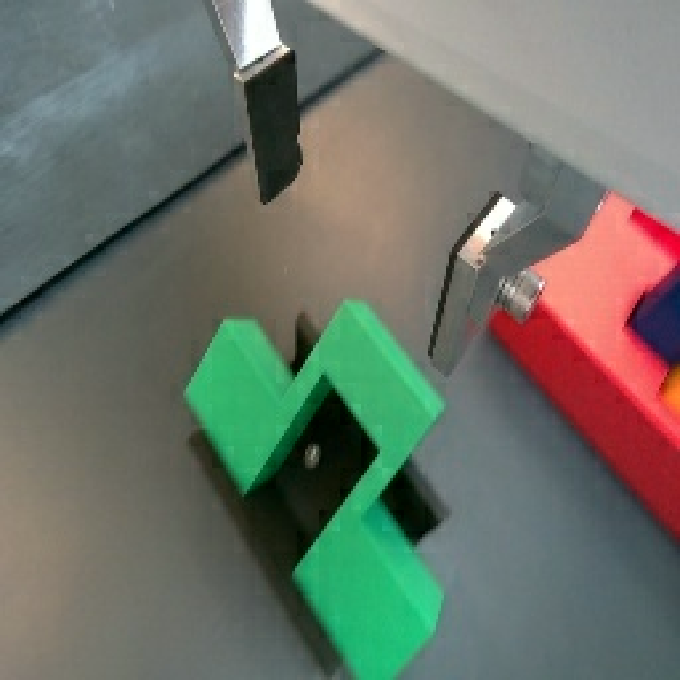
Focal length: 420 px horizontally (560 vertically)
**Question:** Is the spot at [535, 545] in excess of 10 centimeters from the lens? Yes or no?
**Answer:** Yes

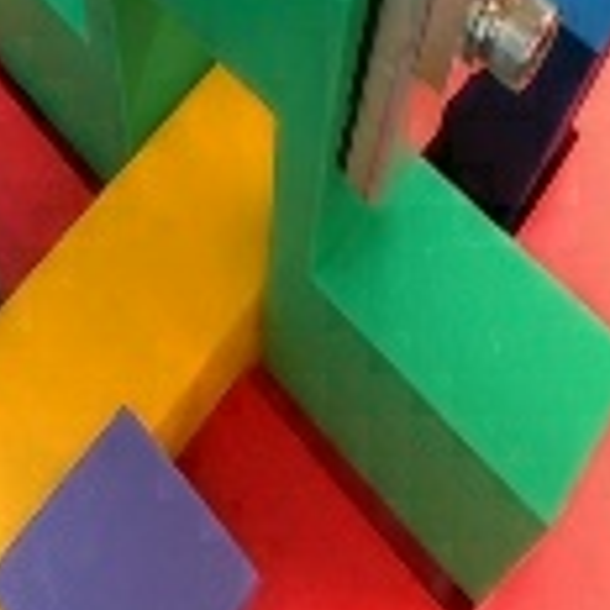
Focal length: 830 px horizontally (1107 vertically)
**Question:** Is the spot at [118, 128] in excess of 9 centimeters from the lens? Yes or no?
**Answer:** Yes

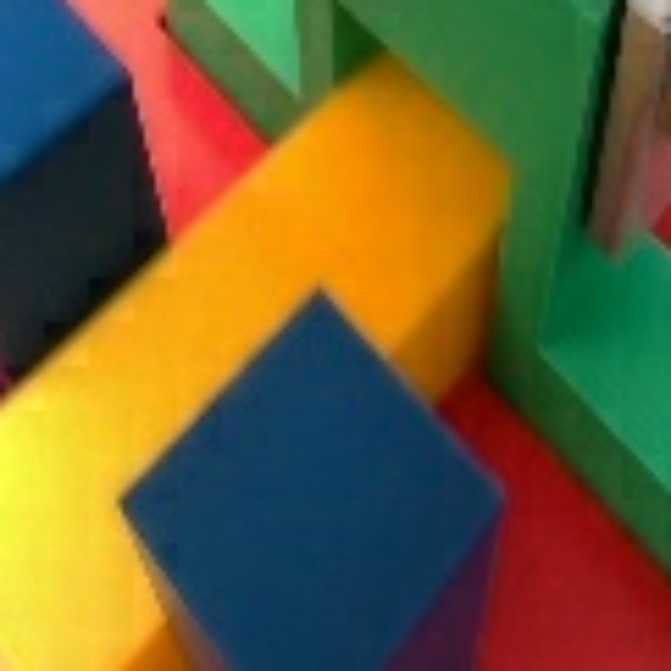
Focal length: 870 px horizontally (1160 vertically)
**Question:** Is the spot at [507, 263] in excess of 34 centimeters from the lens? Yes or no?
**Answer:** No

